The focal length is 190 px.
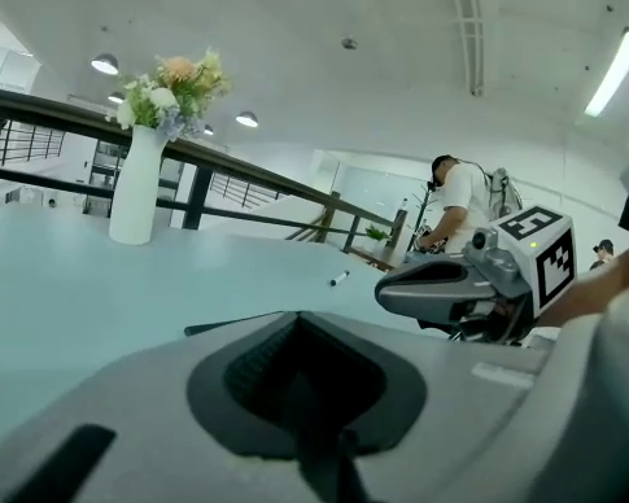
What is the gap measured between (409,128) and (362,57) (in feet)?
4.839

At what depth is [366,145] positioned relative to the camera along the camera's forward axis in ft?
10.715

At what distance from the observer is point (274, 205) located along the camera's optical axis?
9.498ft

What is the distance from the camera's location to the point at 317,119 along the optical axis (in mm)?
3677

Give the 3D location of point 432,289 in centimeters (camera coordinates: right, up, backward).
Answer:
(10.0, -3.5, -15.8)

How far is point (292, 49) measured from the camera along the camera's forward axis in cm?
235.7

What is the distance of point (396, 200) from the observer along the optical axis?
175.98 inches

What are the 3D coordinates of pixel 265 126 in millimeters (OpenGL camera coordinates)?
(-1272, 3293, -4410)

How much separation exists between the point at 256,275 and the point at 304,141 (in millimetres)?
4344

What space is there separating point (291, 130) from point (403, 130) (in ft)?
8.429

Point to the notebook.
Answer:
(205, 328)

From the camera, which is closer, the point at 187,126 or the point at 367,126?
the point at 187,126

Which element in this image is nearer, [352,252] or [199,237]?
[199,237]

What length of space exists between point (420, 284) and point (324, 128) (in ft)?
14.285

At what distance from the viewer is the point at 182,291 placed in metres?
0.272

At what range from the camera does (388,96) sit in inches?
112.36

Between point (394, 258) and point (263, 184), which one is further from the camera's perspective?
point (394, 258)

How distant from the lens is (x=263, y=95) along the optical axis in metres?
3.824
